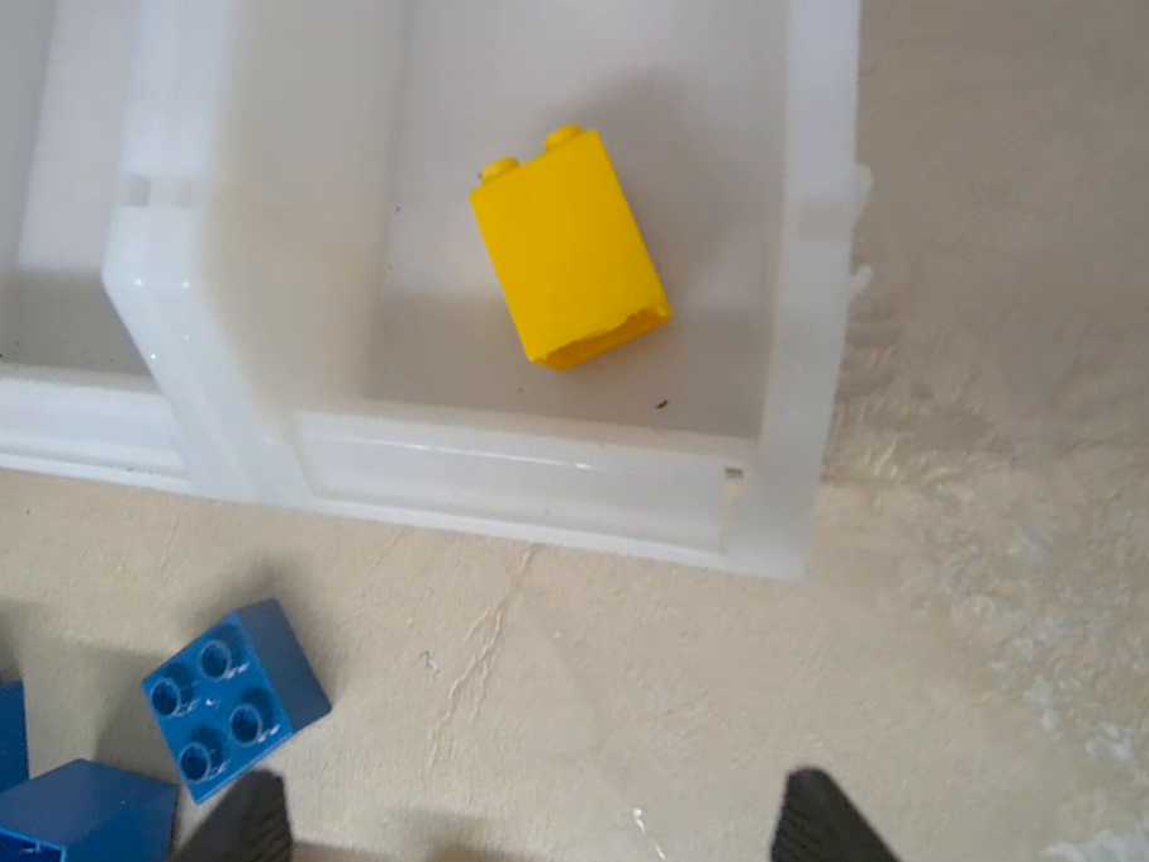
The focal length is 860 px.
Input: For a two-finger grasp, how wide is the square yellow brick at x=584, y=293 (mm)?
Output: Edge to edge, the square yellow brick at x=584, y=293 spans 32 mm.
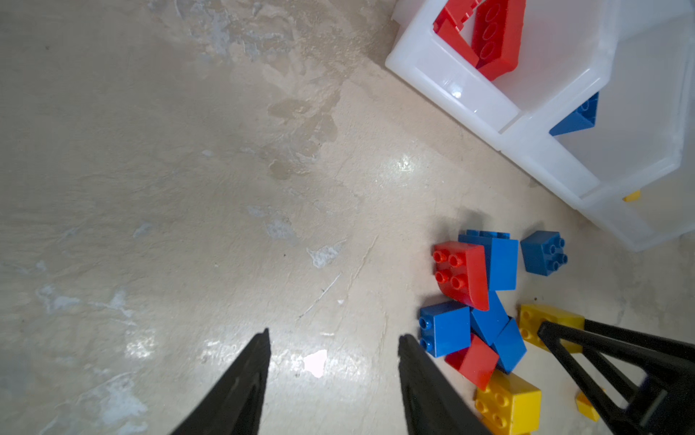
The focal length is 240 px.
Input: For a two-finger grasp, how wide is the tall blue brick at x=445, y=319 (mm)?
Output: Edge to edge, the tall blue brick at x=445, y=319 spans 43 mm.
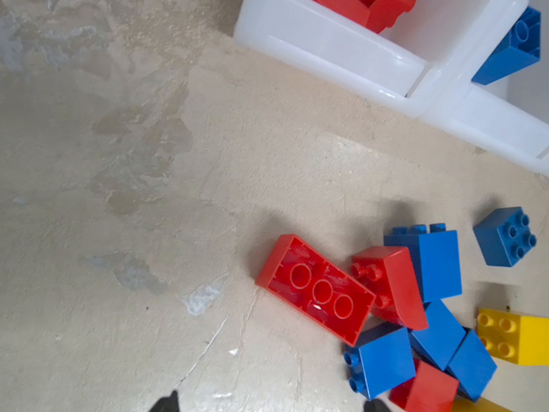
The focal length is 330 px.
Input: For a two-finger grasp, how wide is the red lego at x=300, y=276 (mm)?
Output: Edge to edge, the red lego at x=300, y=276 spans 31 mm.
